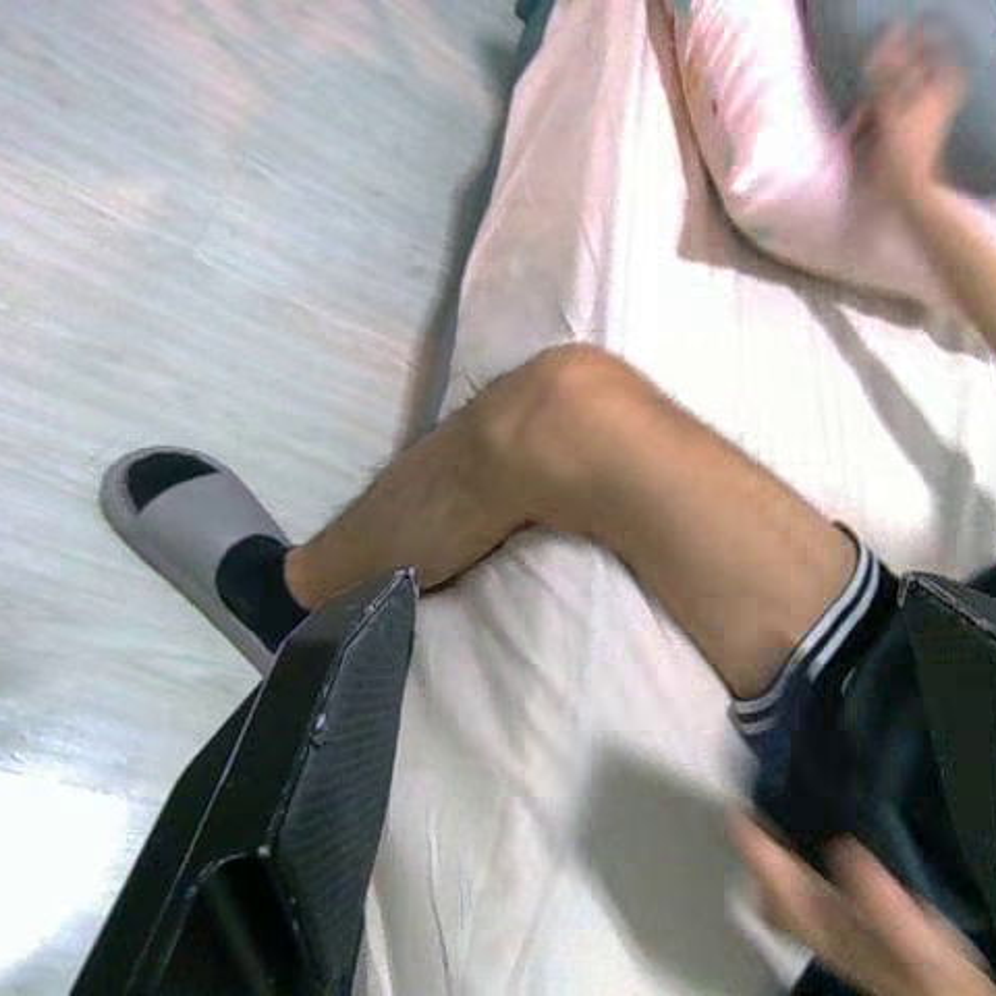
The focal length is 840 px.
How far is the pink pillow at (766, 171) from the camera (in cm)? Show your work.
Real span ~ 9.7 cm
Edges: (720, 194), (843, 133)
Span in the image = sqrt((843 - 720)**2 + (194 - 133)**2) = 137 px
Distance from the camera = focal length * real span / span in the image = 840 * 9.7 / 137 = 59.5 cm
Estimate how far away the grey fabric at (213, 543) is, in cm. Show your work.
Real span ~ 8.7 cm
Edges: (175, 584), (256, 498)
Span in the image = sqrt((256 - 175)**2 + (584 - 498)**2) = 118 px
Distance from the camera = focal length * real span / span in the image = 840 * 8.7 / 118 = 61.9 cm
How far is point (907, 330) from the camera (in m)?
0.72
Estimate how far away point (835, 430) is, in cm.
62.3
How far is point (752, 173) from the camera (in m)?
0.63
